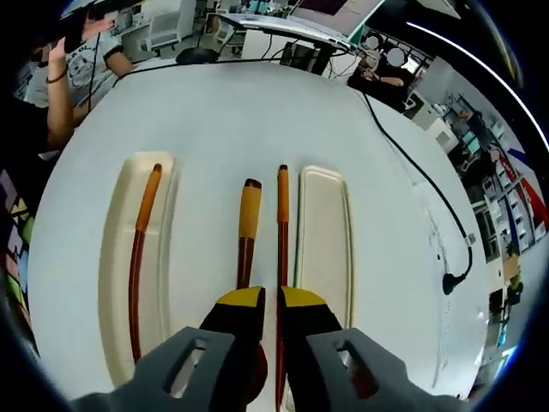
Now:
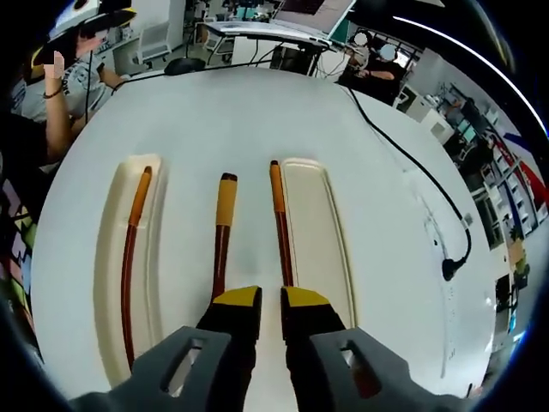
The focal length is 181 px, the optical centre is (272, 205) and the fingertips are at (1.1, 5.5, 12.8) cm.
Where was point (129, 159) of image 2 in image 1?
[135, 155]
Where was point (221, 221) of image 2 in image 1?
[245, 233]
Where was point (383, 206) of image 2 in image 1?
[393, 219]
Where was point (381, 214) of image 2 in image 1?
[390, 227]
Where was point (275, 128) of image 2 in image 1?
[291, 131]
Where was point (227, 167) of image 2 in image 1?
[243, 171]
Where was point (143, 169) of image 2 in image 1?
[152, 167]
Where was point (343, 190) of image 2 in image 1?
[357, 201]
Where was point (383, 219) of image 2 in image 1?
[391, 232]
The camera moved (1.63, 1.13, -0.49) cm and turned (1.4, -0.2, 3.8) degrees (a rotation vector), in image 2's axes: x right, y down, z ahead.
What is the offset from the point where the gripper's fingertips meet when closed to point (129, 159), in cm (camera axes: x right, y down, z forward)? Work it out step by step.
Same point in image 1: (135, 155)
Lens distortion: too large to triangulate
Depth by eye: about 13.3 cm
Right of the camera: about -14.1 cm
Down from the camera: about -4.5 cm
Offset = (right, down, depth) - fingertips = (-14.1, -4.5, 13.3) - (1.1, 5.5, 12.8) = (-15.2, -10.0, 0.5) cm
If I closed now, would that point be between the fingertips? no
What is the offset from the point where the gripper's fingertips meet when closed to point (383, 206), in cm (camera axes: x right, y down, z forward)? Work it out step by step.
Same point in image 1: (393, 219)
Lens distortion: too large to triangulate
Depth by eye: about 19.9 cm
Right of the camera: about 14.2 cm
Down from the camera: about 0.2 cm
Offset = (right, down, depth) - fingertips = (14.2, 0.2, 19.9) - (1.1, 5.5, 12.8) = (13.1, -5.3, 7.1) cm
If I closed now, would that point be between the fingertips? no
